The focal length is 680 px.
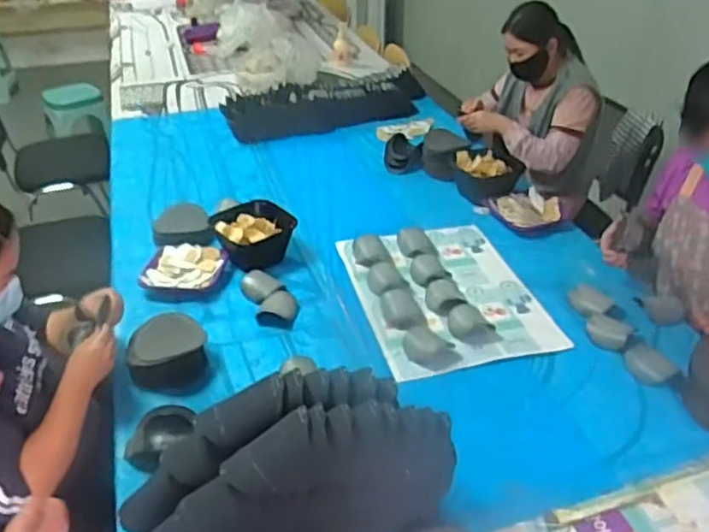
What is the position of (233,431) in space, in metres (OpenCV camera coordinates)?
(-0.181, 0.246, 1.017)

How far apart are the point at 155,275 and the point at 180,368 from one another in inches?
13.46

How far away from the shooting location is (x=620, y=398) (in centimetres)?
137.9

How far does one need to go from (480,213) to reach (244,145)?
0.92 meters

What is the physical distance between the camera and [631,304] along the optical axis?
161.4 centimetres

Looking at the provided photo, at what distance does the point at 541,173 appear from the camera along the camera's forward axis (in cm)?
244.9

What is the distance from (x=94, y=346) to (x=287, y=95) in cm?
162.3

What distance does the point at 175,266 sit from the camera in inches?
67.19

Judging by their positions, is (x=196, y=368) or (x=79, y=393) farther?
(x=196, y=368)

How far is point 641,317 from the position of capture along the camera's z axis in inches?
62.60

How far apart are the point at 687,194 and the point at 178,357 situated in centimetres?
129.6

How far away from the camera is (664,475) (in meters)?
1.19

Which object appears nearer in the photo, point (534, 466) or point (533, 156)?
point (534, 466)

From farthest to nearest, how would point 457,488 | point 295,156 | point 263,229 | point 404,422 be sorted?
point 295,156 → point 263,229 → point 457,488 → point 404,422

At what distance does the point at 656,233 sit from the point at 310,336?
3.207 feet

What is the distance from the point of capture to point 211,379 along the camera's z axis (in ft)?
4.55

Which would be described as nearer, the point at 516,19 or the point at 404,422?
the point at 404,422

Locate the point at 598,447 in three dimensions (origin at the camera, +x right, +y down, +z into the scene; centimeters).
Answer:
(45.0, 33.5, 126.1)

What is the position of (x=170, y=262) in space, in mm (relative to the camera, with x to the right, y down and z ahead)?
(-463, -10, 1719)

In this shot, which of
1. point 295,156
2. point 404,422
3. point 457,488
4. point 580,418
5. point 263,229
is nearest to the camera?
point 404,422

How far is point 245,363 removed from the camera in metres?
1.44

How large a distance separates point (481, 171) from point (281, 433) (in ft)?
4.43

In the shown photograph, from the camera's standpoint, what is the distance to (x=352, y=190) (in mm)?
2167
